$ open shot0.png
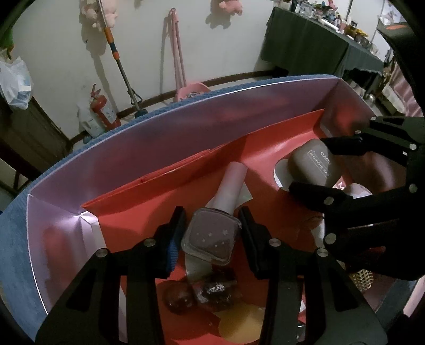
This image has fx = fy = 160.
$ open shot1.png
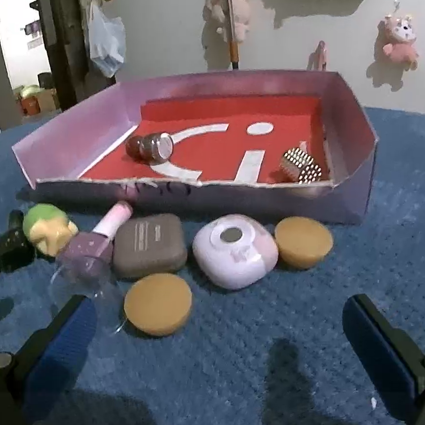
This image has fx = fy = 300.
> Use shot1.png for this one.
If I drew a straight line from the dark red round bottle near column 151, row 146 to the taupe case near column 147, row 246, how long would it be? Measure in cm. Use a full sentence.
The Euclidean distance from the dark red round bottle near column 151, row 146 to the taupe case near column 147, row 246 measures 15.4 cm.
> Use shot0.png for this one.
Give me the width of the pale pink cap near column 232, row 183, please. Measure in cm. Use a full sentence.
For the pale pink cap near column 232, row 183, the width is 1.6 cm.
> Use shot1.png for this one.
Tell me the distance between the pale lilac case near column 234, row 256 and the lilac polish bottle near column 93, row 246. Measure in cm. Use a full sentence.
Measured in 3D, the distance from the pale lilac case near column 234, row 256 to the lilac polish bottle near column 93, row 246 is 9.7 cm.
